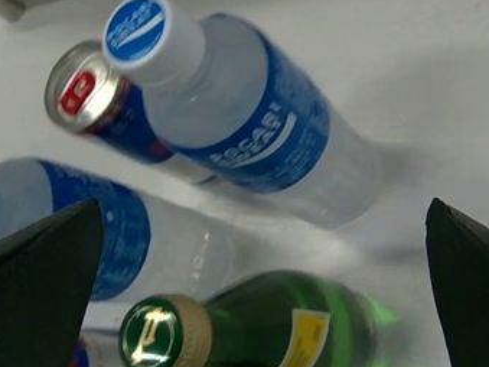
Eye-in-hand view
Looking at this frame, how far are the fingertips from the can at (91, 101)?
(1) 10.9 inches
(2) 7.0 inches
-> 2
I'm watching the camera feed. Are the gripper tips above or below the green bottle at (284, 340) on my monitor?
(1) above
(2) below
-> 1
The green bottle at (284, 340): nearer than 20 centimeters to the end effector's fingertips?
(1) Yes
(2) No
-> 1
